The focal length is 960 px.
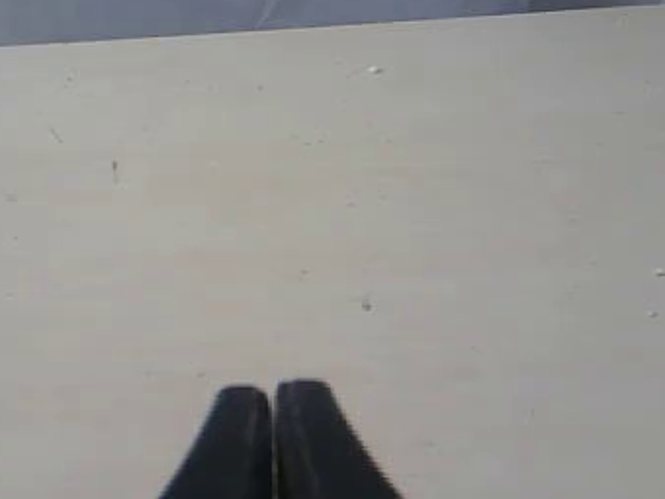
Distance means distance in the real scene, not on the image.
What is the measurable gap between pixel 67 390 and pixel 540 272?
21.2 cm

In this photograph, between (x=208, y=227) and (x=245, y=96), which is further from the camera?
(x=245, y=96)

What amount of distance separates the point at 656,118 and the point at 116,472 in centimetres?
36.2

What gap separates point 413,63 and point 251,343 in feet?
0.925

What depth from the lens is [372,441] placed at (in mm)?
361

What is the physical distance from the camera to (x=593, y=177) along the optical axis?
505 millimetres

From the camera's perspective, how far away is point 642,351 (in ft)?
1.307

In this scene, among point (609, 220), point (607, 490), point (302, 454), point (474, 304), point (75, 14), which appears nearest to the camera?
point (302, 454)

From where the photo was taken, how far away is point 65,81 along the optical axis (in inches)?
24.34

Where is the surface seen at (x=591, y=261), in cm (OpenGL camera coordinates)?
(11.6, -0.5, -44.6)

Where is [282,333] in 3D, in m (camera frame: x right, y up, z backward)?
(-0.021, -0.036, -0.409)

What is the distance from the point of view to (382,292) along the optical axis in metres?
0.431

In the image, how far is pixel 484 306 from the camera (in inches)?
16.63

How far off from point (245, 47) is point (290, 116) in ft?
0.351

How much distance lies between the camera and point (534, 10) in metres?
0.798

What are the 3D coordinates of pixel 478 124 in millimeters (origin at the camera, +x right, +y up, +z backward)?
(83, 72, -554)

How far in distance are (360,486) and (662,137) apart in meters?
0.485

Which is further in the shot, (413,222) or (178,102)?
(178,102)

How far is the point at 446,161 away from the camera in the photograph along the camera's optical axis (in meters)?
0.521

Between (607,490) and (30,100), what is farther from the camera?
(30,100)

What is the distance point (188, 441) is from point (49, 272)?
133 millimetres

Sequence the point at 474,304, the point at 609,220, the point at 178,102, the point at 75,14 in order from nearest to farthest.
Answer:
the point at 474,304, the point at 609,220, the point at 178,102, the point at 75,14

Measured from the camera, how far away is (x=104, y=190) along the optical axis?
50.8 cm
